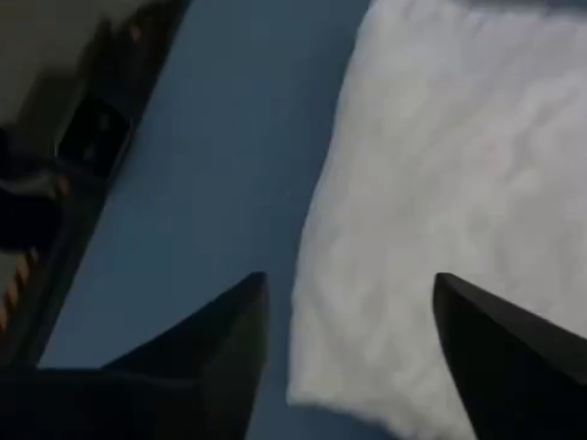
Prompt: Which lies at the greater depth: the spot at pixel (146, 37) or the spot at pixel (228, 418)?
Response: the spot at pixel (146, 37)

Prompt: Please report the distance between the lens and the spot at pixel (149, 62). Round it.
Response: 0.26m

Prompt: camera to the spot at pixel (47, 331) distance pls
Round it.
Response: 0.23m

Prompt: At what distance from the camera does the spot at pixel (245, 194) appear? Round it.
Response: 0.23m

